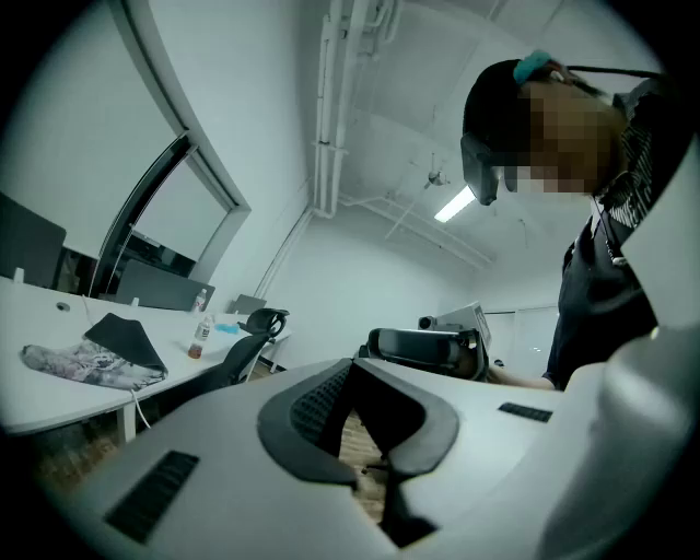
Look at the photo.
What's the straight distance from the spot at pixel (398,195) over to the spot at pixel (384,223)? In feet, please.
1.9 ft

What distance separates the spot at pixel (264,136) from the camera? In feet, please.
3.1 ft

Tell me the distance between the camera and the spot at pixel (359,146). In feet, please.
5.9 ft

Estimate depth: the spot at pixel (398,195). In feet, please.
7.8 ft

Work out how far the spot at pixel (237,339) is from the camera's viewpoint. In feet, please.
3.4 ft

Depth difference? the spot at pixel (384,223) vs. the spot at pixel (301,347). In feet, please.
1.9 ft

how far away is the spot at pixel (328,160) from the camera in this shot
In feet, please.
5.4 ft

